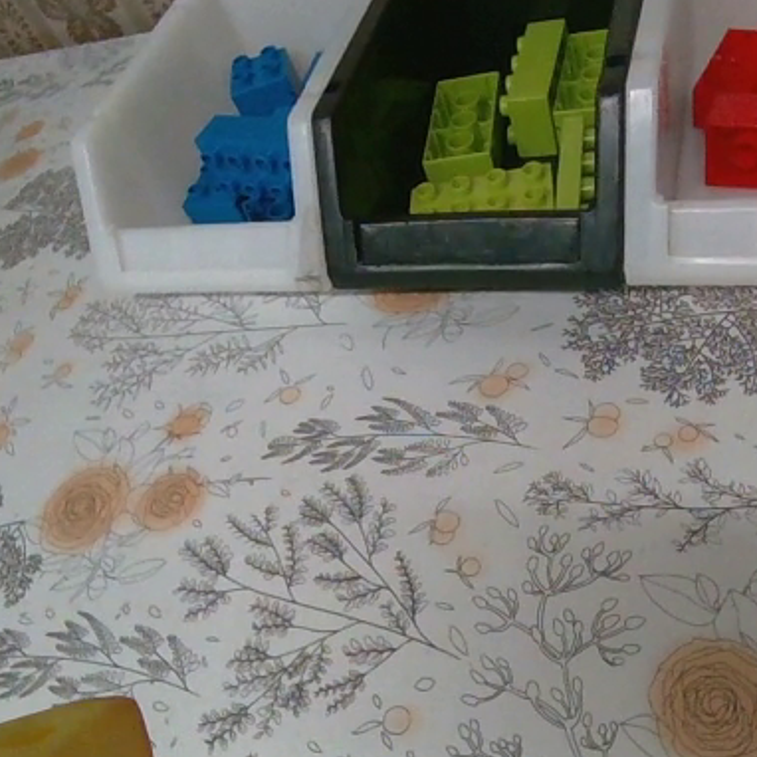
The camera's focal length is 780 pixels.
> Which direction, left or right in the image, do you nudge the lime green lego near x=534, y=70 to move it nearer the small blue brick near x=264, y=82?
Left
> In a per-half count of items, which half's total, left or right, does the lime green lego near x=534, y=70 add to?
Right
